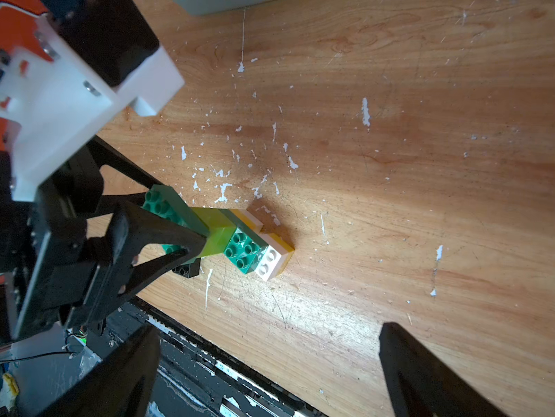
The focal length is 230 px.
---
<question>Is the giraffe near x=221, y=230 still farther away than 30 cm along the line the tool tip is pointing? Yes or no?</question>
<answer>No.</answer>
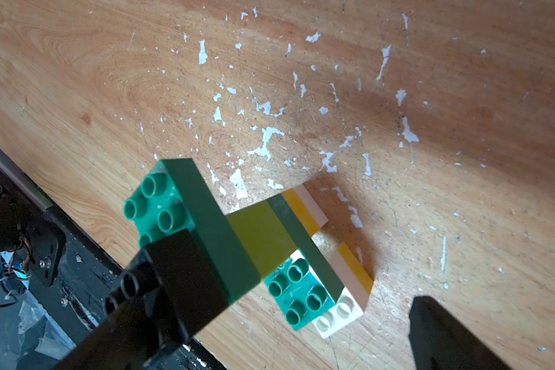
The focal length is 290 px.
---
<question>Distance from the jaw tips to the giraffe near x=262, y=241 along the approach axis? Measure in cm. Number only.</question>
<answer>4.7</answer>
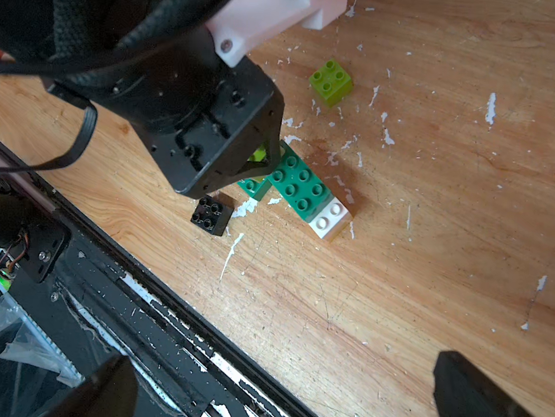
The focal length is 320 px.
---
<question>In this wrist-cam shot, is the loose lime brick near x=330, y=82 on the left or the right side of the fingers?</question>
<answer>right</answer>
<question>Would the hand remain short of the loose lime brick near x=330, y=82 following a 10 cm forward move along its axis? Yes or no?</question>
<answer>Yes.</answer>
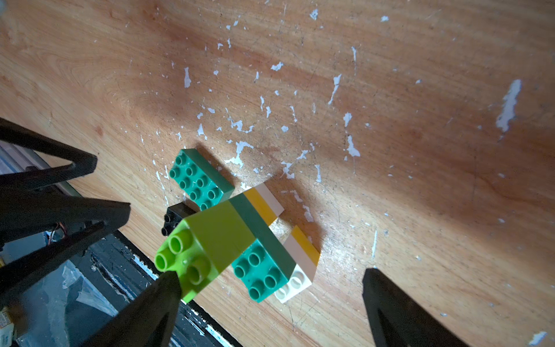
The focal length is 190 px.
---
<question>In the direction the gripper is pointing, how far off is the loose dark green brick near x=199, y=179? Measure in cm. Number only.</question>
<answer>10.1</answer>
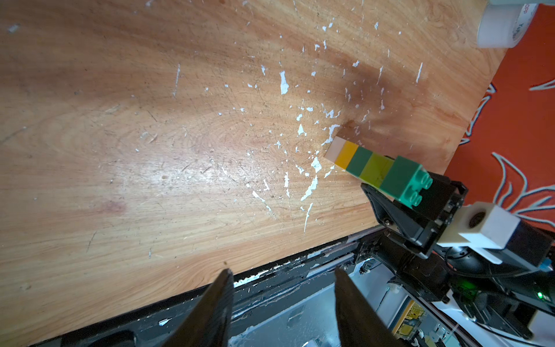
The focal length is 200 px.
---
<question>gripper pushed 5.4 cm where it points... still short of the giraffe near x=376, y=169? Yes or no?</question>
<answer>Yes.</answer>
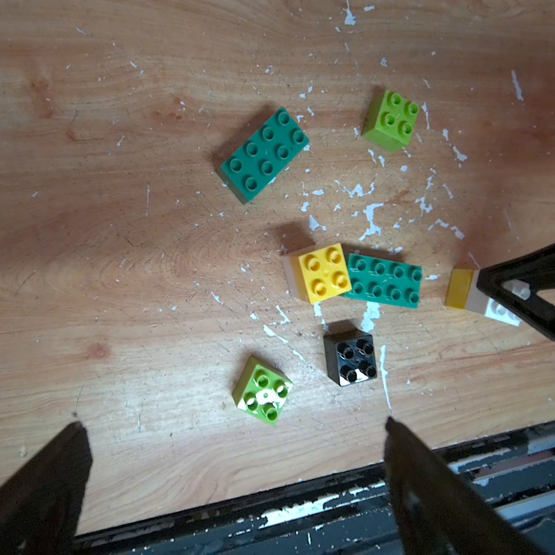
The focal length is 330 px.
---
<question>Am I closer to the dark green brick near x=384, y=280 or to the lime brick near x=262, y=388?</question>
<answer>lime brick</answer>
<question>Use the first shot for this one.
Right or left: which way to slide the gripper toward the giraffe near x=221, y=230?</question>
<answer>left</answer>
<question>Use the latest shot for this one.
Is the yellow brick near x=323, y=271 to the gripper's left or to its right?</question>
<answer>right</answer>
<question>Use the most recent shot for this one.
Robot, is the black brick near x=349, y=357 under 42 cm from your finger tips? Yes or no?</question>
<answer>Yes.</answer>
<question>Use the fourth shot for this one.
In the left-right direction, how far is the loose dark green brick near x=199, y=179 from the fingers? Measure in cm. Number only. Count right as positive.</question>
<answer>-7.1</answer>
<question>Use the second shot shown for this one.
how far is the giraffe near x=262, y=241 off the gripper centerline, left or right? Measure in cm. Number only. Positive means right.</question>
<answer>-0.9</answer>
